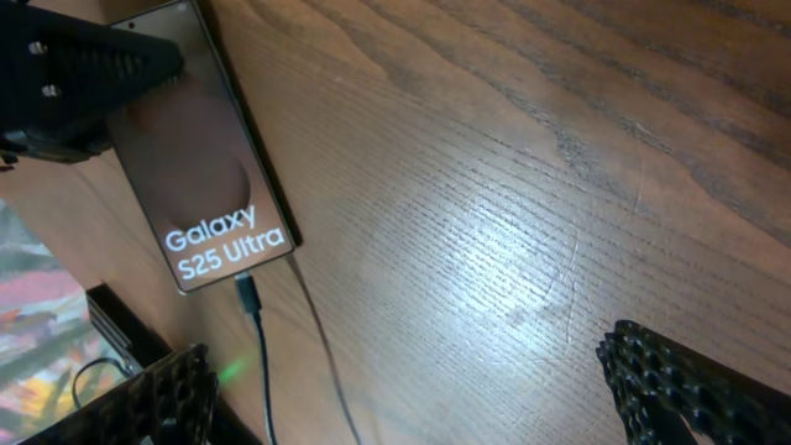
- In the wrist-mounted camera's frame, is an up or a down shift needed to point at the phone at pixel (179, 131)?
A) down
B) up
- B)
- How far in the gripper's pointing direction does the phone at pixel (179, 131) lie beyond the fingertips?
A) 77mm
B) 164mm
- B)
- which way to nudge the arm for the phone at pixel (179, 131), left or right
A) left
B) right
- A)
